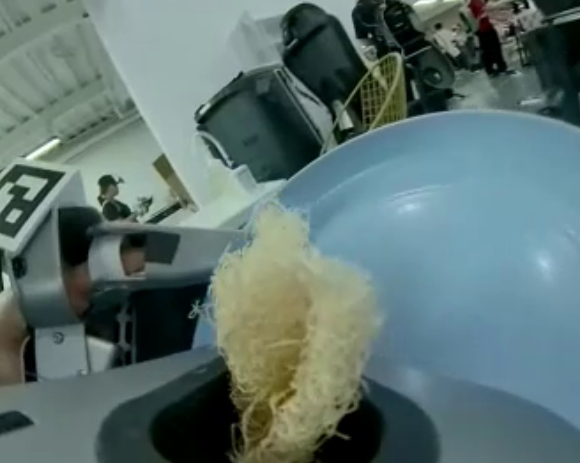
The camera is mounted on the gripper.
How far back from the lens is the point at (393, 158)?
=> 16.8 centimeters
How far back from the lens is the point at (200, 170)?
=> 171.3 centimeters
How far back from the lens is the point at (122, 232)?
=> 13.2 centimeters
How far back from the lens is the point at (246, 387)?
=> 8.1 centimeters
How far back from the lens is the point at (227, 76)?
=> 247.4 centimeters
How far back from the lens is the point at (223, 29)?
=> 237.7 centimeters
